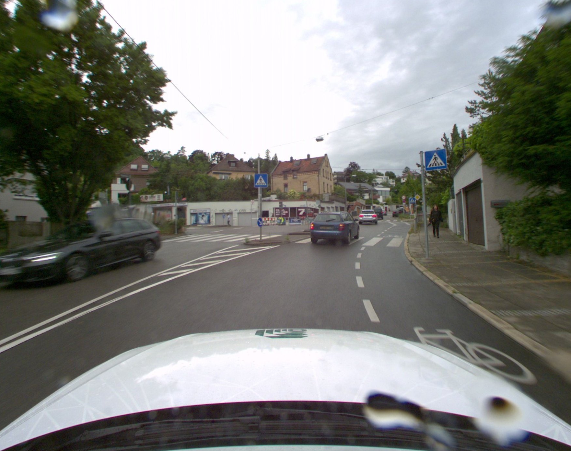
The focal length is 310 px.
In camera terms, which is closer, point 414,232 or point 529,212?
point 529,212

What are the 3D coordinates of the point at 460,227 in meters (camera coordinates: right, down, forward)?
(8.50, 0.06, 15.62)

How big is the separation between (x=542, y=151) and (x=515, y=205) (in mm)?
3120

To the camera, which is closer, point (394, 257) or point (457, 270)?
point (457, 270)

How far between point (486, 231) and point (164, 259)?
10501 millimetres

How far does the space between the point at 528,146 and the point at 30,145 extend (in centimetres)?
1626

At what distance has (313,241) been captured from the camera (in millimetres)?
14215

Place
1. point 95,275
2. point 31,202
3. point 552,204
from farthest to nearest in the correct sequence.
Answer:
1. point 31,202
2. point 95,275
3. point 552,204

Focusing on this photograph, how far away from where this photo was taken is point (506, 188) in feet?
32.7

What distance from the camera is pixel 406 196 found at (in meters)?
48.7

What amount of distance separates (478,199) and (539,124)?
22.3 ft

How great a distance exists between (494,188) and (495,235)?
147 cm

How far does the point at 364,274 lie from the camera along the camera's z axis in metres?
7.62

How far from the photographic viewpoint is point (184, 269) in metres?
8.17

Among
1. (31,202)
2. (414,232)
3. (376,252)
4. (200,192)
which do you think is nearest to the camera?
(376,252)

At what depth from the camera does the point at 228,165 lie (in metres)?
61.6

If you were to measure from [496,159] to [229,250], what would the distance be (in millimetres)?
8846

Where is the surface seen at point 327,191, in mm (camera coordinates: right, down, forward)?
(9440, -7789, 72530)

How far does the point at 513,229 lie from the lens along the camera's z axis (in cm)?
763

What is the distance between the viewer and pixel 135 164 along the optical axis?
196 ft

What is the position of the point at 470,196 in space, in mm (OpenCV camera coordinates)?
(7389, -1174, 12849)

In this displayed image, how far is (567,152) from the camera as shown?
16.9ft

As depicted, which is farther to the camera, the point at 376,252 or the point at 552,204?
the point at 376,252
